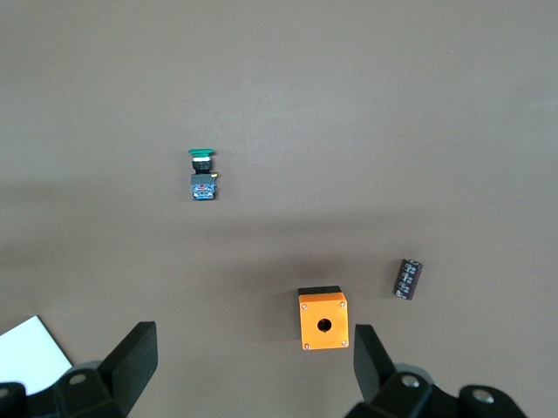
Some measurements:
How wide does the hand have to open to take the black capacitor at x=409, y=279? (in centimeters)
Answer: 3.3 centimeters, roughly.
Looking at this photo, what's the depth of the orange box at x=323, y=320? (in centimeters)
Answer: Around 53.1 centimeters.
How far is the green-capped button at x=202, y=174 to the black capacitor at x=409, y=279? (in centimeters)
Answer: That's roughly 37.1 centimeters.
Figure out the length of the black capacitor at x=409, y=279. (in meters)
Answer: Somewhere around 0.065 meters.
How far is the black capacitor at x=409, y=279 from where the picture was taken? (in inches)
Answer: 21.6 inches from the camera.
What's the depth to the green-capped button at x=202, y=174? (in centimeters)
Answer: The camera is 51.9 centimeters from the green-capped button at x=202, y=174.
